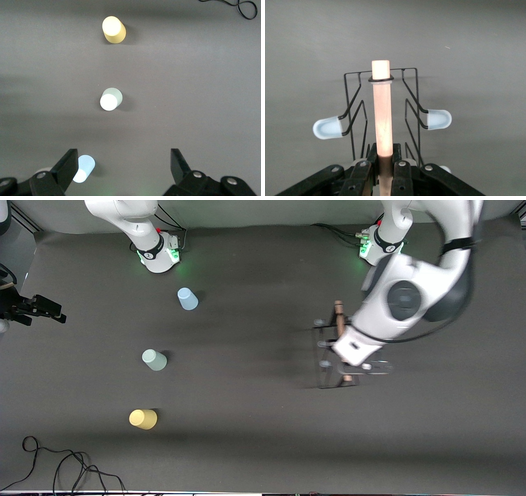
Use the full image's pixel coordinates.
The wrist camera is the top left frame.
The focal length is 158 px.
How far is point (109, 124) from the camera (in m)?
0.618
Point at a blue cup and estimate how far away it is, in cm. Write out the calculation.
Position in the image: (83, 168)
Edge pixels: (81, 182), (88, 155)
Span in pixels = √((88 − 81)² + (182 − 155)²) = 28 px
True span ≈ 10.5 cm
Distance from the camera = focal length × true span ÷ span in pixels = 158 × 10.5 ÷ 28 = 59.2 cm
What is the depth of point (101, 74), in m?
0.582
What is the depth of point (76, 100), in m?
0.603
